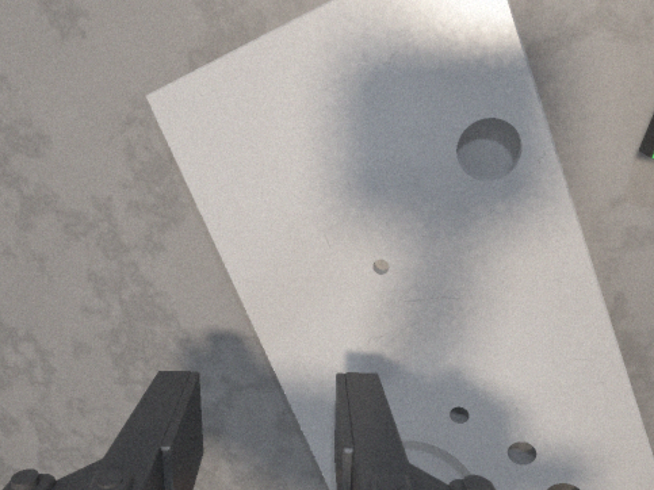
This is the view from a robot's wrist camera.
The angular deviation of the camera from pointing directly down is 21 deg.
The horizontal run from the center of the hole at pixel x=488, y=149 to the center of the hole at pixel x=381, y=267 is 40 mm.
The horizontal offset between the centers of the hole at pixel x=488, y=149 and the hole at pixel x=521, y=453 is 84 mm.
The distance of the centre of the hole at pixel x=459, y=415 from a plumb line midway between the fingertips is 49 mm.
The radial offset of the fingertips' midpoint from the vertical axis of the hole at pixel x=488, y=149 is 81 mm.
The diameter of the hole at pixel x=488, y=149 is 15 mm.
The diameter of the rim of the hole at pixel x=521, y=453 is 8 mm.
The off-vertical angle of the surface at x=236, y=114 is 90 deg.
